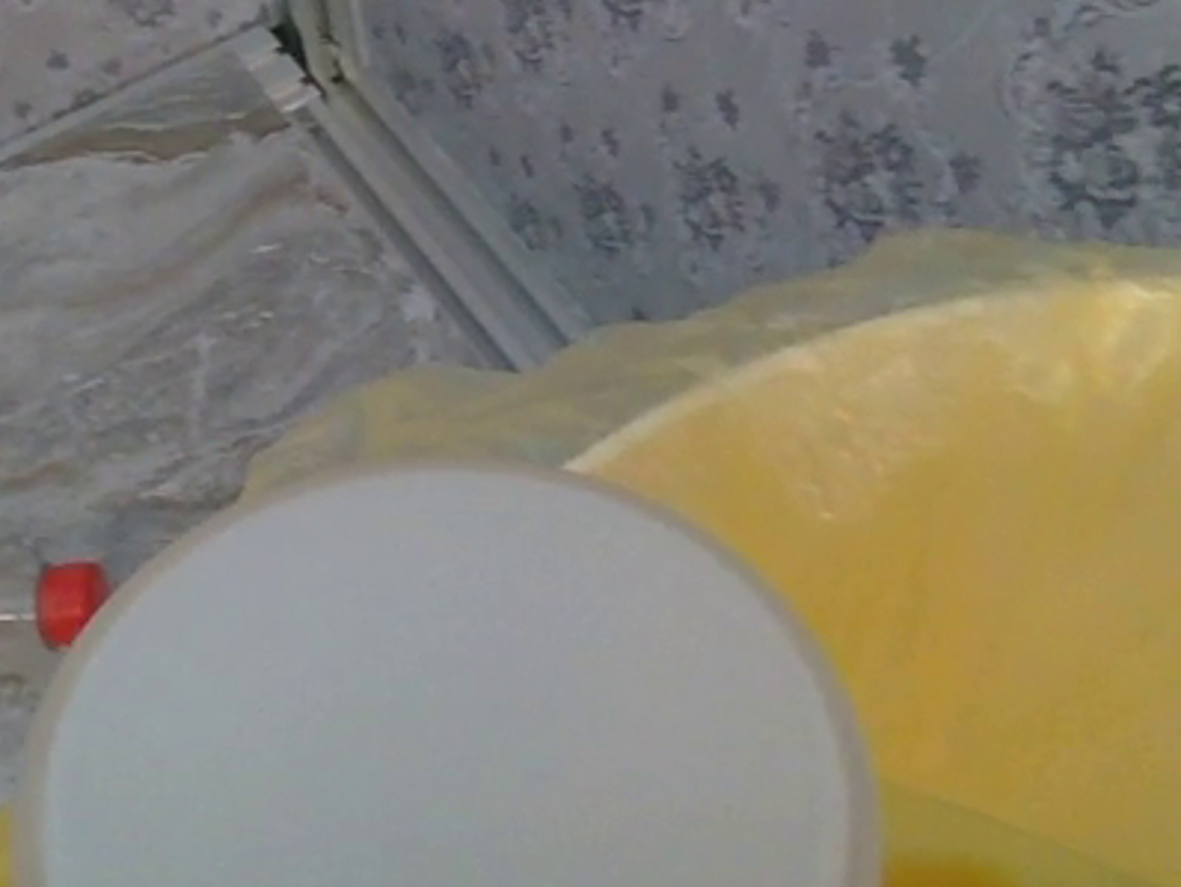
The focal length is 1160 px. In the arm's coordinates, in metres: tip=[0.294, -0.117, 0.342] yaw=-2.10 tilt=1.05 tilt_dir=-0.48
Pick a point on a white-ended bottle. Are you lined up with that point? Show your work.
White-ended bottle: at (443, 769)
Going straight down, the gripper lands at: (444, 807)
Gap right in the picture: about 0.003 m
Gap up in the picture: about -0.007 m, ignoring height (the point only appears above the landing spot because of the viewpoint)
Picture right, in the arm's axes = (cos(yaw), sin(yaw)) = (cos(-2.10), sin(-2.10)) = (-0.505, -0.863)
Picture up, in the arm's axes = (-sin(yaw), cos(yaw)) = (0.863, -0.505)
Move = gap right * picture right + gap up * picture up = 0.003 * (-0.505, -0.863) + (-0.007) * (0.863, -0.505) = (-0.008, 0.001) m
Target = tip + move = (0.294, -0.117) + (-0.008, 0.001) = (0.286, -0.116) m
Length of the move = sqrt((-0.008)^2 + 0.001^2) = 0.008 m
Lined up (within 0.02 m)? 0.008 < 0.02, so yes
